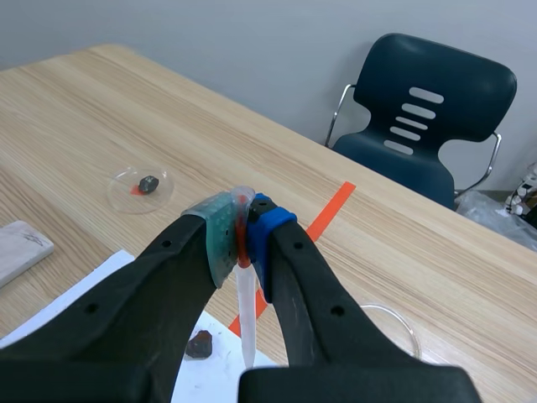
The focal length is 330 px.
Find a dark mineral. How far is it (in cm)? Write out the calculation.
Position in the image: (199, 344)
Edges: (198, 332), (198, 358)
Span in the image = 358 − 332 = 26 px
Actual span ≈ 2.5 cm
Depth = focal length × actual span / span in the image = 330 × 2.5 / 26 = 31.7 cm
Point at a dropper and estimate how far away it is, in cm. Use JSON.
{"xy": [246, 324], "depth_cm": 15.3}
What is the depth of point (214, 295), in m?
0.38
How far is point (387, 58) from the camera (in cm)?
99.6
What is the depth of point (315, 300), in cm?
6.8
